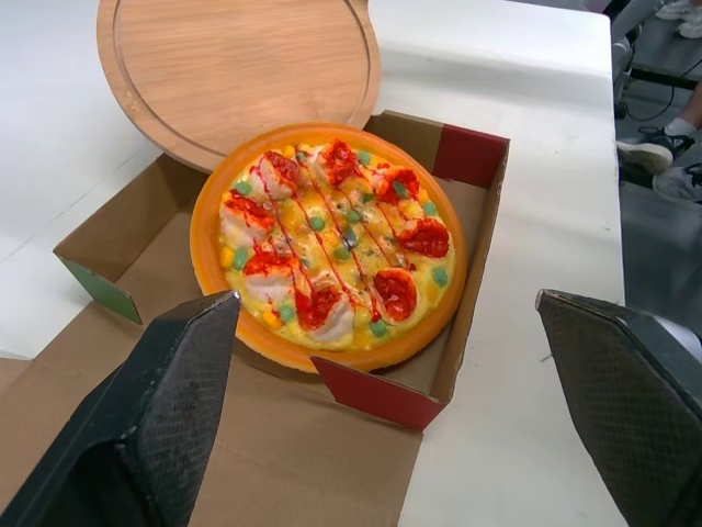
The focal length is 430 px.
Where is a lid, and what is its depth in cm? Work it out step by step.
Location: (211, 74)
Endpoints: (111, 85), (377, 85)
Size in pixels = 377 - 111 = 266 px
True size ~ 17.6 cm
Distance from the camera = focal length * true size / size in pixels = 430 * 17.6 / 266 = 28.5 cm
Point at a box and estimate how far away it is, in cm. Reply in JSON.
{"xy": [301, 458], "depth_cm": 20.3}
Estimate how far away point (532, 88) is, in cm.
45.6
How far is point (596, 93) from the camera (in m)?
0.457
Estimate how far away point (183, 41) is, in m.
0.281
